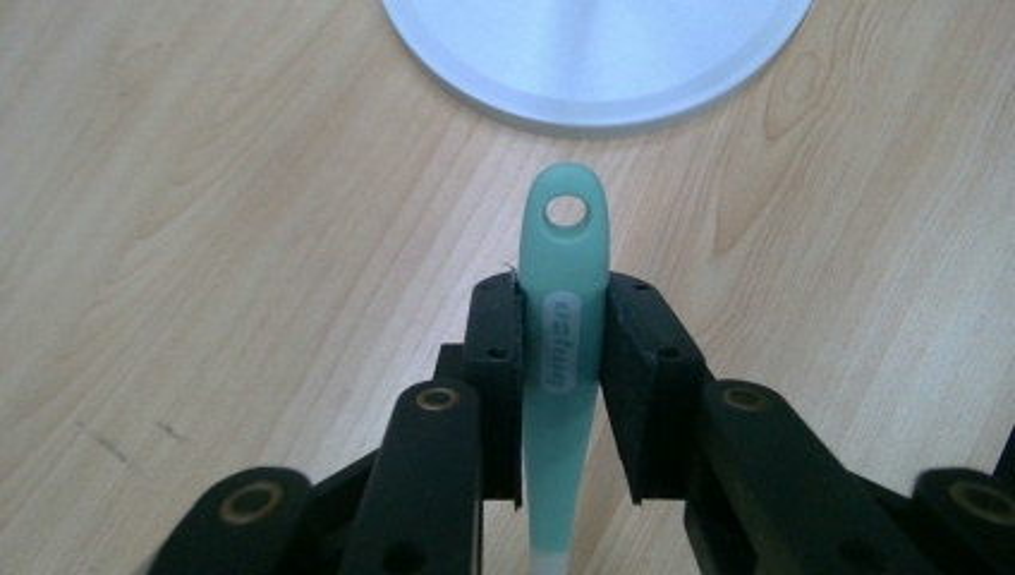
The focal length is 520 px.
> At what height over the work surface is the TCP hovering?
0.103 metres
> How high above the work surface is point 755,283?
0.000 metres
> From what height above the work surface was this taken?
0.215 metres
